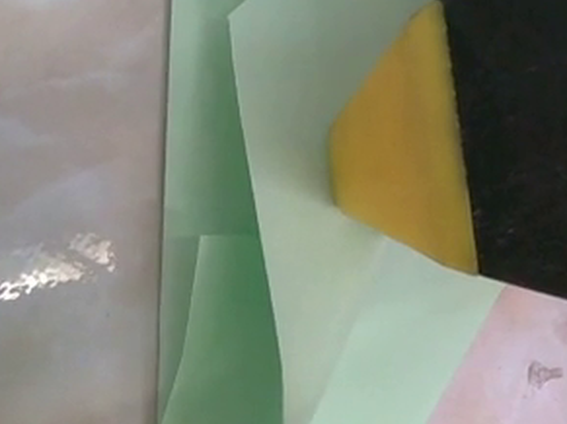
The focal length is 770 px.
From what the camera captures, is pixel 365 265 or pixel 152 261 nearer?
pixel 152 261

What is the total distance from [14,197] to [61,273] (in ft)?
0.04

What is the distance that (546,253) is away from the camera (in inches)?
3.32

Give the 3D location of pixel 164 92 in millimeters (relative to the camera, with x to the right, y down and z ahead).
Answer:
(-19, -20, 130)

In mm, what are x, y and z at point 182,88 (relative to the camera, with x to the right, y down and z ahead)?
(-17, -21, 132)

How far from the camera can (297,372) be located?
0.14m

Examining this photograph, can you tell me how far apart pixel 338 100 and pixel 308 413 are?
59 millimetres

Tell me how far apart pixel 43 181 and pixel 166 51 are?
0.03 meters

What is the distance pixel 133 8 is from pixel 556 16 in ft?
0.24

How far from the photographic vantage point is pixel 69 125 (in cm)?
12.1

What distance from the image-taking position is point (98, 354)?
120 millimetres

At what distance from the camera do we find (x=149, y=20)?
130 mm

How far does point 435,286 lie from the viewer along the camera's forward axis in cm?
16.3

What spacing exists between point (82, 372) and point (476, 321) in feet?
0.29

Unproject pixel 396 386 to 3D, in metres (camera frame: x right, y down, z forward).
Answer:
(0.023, 0.035, 0.154)

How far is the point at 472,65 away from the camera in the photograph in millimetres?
89

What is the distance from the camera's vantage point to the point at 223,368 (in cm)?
13.2

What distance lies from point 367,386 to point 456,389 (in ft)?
0.09

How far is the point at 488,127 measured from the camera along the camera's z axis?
0.288 feet

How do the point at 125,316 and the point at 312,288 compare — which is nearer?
the point at 125,316
